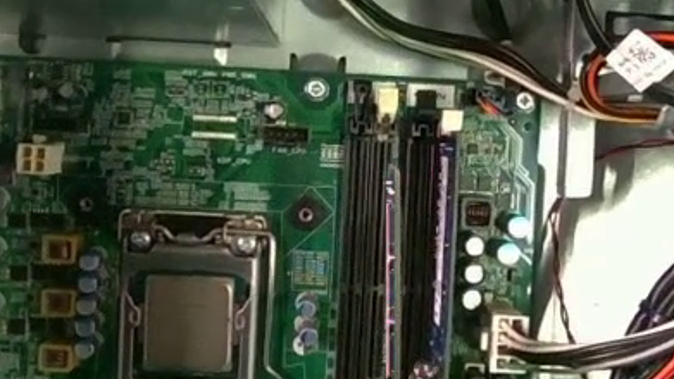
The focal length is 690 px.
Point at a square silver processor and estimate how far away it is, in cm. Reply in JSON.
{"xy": [188, 307], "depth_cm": 22.9}
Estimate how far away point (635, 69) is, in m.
0.174
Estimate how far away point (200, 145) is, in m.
0.235
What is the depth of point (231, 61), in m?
0.240
